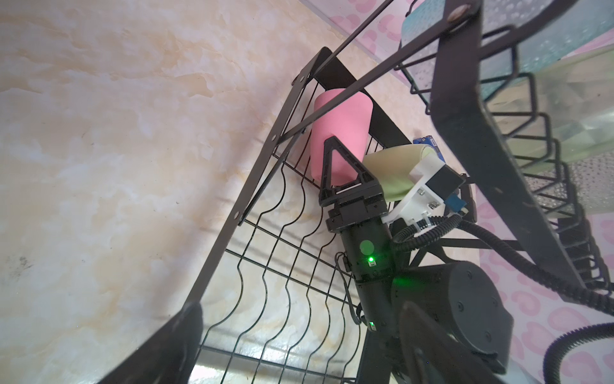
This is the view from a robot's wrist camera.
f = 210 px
Looking across the image horizontally, which side of the pink cup at (x=346, y=122) are the gripper fingers on? left
Seen in this image, does the gripper lie right or left of the dish rack at (x=282, y=333)? right
Starting from the pink cup at (x=346, y=122), which way in the image do you go to reach the dish rack at (x=282, y=333): up or down? down
